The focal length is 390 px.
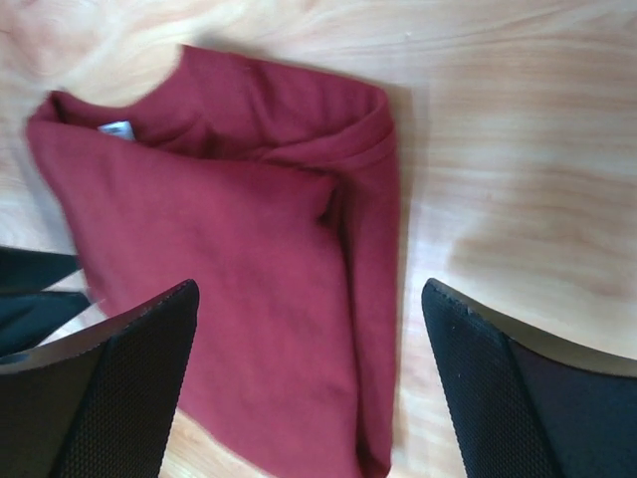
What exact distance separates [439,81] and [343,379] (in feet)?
0.489

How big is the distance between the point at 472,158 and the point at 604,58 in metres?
0.044

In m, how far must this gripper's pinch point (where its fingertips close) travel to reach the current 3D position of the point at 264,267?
0.051

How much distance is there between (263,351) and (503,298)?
5.28 inches

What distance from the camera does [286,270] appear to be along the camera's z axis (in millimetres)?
187

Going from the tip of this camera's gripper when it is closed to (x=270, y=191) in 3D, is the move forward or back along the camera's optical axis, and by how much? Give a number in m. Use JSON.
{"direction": "forward", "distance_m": 0.022}

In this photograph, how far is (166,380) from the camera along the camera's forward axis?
0.377ft

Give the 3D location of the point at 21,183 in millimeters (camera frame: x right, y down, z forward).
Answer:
(-266, -49, 346)

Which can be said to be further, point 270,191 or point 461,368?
point 270,191

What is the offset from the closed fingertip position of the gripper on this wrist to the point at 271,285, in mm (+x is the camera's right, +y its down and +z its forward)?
(-21, 4, 48)

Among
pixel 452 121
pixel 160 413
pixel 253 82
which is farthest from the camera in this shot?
pixel 253 82

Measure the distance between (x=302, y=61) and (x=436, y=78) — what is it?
0.054 metres

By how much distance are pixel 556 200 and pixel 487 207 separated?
0.072 ft

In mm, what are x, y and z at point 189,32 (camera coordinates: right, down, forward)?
(-57, -94, 175)

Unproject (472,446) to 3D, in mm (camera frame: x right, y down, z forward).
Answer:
(43, 57, 104)

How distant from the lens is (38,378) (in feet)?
0.206

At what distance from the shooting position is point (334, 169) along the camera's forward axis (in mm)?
158

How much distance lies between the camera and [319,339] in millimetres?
197

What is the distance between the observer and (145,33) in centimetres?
18.9

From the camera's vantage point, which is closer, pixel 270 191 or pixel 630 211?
pixel 630 211

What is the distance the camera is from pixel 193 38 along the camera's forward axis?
176 mm

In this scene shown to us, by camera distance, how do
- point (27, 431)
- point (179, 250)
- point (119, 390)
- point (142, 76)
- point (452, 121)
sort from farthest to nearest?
point (179, 250) > point (142, 76) > point (452, 121) > point (119, 390) > point (27, 431)

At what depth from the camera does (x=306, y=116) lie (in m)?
0.157

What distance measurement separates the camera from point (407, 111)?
0.457ft

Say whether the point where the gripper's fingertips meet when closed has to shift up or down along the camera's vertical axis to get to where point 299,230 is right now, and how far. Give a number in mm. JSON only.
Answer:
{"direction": "up", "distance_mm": 23}

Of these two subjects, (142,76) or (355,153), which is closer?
(355,153)

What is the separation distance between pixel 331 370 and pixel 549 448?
140 millimetres
